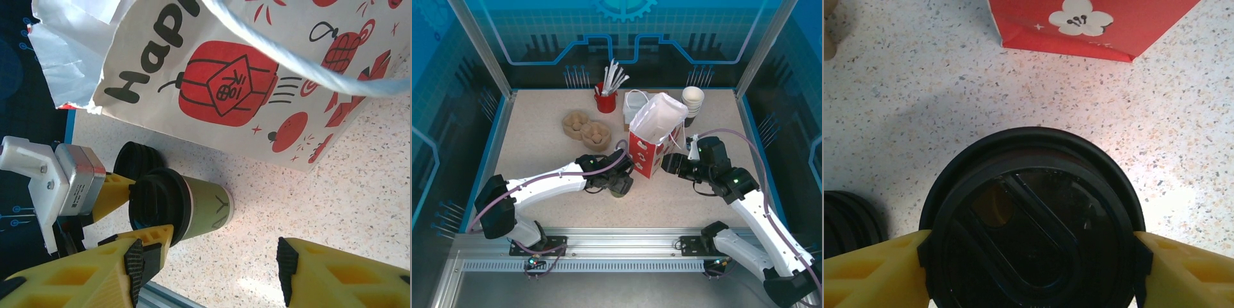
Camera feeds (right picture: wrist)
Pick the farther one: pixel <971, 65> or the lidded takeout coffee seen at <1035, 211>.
pixel <971, 65>
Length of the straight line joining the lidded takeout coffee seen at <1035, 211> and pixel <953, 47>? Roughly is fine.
172 mm
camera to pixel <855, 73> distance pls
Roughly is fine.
205 mm
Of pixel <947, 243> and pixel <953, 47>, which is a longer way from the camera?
pixel <953, 47>
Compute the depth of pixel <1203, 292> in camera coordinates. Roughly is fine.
55 mm
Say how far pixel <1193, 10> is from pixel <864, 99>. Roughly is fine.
283 mm
